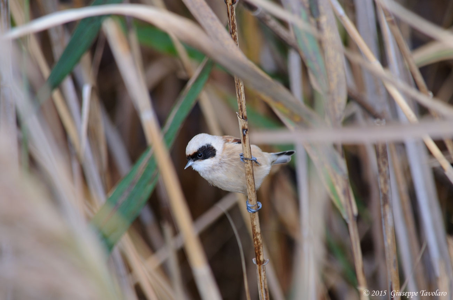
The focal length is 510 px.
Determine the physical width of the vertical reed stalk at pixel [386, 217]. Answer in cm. 0.8 cm
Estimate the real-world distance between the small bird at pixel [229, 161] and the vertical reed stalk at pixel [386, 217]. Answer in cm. 15.3 cm
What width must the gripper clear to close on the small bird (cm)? 5.0 cm
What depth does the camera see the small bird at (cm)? 47.1 cm
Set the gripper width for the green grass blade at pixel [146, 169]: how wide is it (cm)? 1.9 cm
